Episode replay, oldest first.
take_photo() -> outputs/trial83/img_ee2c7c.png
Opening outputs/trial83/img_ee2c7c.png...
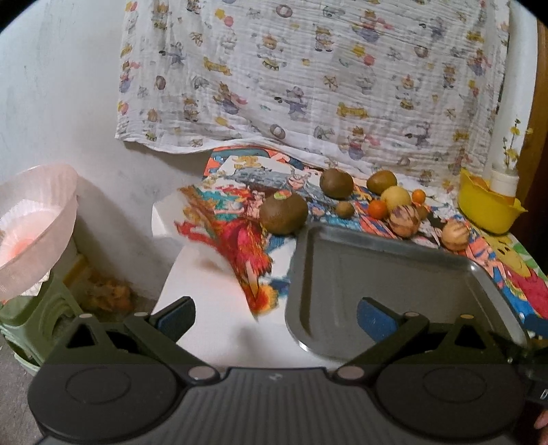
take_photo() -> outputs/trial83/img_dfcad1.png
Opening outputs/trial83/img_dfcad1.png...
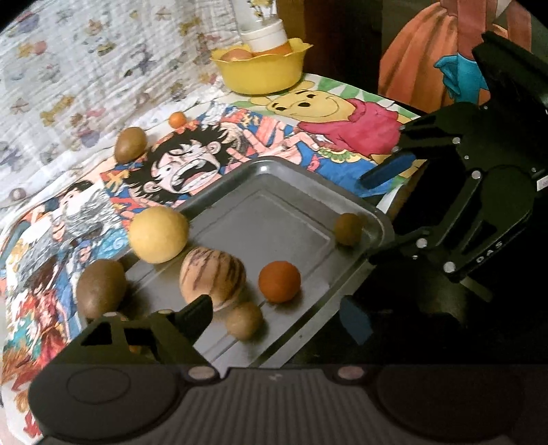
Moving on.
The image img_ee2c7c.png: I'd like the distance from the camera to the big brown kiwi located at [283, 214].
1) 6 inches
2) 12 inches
2)
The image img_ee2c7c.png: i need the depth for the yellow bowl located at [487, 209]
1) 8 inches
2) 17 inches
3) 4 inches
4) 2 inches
2)
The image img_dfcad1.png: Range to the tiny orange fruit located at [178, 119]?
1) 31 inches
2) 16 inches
2)
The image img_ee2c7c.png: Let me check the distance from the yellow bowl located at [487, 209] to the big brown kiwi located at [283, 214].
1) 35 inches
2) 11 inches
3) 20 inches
3)
